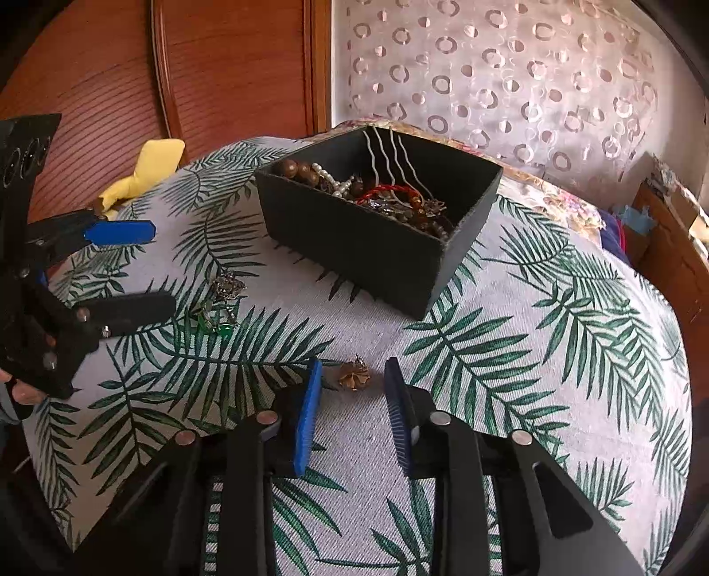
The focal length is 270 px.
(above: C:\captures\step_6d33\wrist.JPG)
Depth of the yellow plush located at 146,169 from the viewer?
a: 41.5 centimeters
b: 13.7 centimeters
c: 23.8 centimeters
a
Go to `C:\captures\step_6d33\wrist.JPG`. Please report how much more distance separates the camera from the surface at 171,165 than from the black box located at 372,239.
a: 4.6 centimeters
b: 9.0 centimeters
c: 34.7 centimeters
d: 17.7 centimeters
c
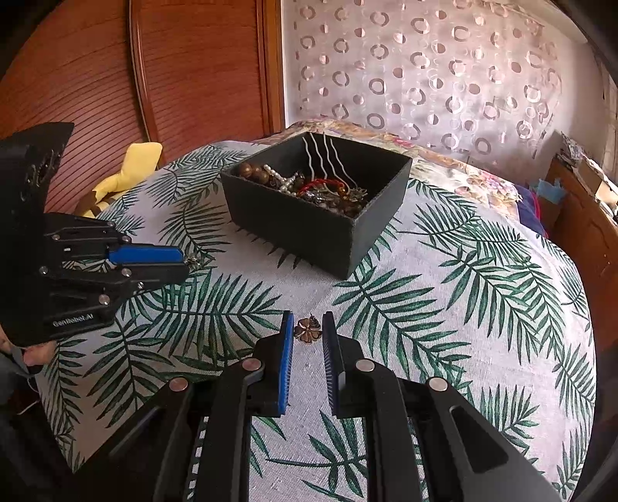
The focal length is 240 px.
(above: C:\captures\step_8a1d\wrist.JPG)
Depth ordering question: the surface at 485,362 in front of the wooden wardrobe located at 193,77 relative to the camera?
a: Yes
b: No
a
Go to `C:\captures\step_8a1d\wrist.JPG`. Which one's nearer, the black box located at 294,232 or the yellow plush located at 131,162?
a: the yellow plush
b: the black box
b
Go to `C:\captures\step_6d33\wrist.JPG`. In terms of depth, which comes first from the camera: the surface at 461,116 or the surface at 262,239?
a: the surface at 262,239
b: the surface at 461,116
a
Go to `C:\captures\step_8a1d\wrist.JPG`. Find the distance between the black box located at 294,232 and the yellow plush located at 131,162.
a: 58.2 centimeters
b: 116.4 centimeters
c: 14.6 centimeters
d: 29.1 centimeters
a
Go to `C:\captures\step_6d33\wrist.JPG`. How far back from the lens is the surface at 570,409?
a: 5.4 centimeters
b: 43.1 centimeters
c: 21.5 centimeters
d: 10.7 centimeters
d
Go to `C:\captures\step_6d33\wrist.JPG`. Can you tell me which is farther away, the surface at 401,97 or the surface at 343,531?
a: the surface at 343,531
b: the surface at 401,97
b
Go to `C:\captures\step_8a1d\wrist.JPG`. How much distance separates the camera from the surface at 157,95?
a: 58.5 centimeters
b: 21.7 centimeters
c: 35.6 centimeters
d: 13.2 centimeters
a
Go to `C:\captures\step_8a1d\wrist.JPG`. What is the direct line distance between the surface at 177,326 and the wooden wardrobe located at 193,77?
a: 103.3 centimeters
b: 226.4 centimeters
a
